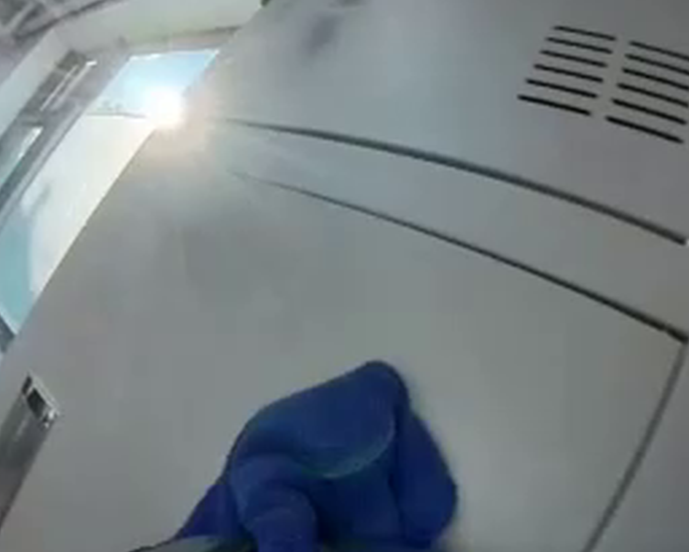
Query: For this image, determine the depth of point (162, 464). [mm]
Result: 132
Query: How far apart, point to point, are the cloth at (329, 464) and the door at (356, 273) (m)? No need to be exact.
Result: 0.07
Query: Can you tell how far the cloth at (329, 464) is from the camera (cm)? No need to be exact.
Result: 10
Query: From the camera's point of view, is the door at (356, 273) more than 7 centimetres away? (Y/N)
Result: Y.
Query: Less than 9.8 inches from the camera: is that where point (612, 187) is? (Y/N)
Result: Y.
